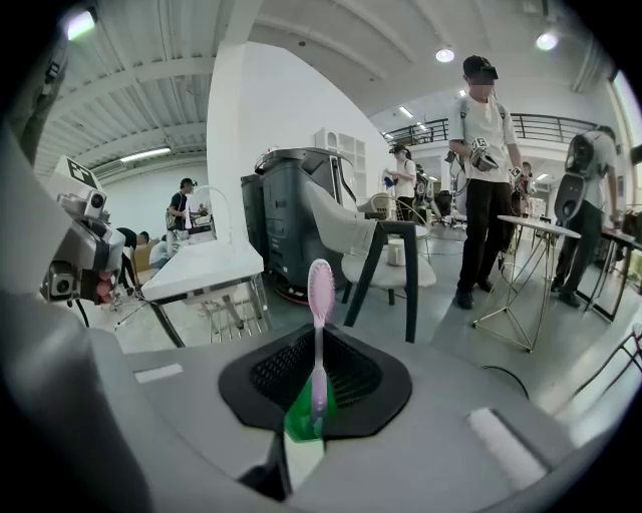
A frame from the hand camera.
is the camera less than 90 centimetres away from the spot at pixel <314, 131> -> No
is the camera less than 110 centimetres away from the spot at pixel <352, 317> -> Yes
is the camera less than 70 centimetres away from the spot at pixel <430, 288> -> No
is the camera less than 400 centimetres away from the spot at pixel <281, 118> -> Yes
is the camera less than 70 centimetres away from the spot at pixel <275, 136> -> No
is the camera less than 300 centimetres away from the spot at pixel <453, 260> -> Yes
